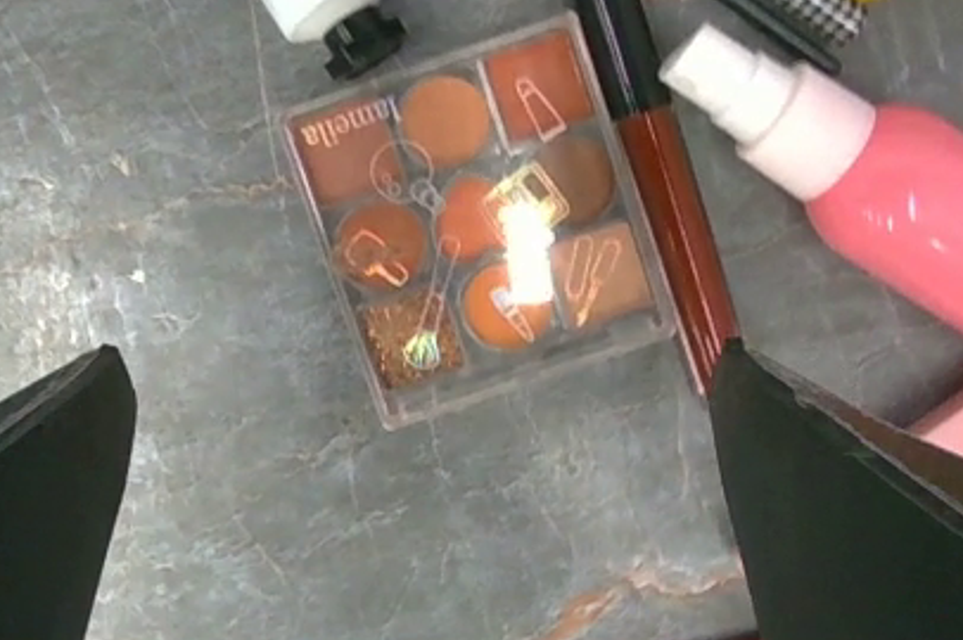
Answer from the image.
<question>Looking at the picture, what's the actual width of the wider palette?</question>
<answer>65 millimeters</answer>
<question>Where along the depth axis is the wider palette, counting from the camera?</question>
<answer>213 millimeters</answer>
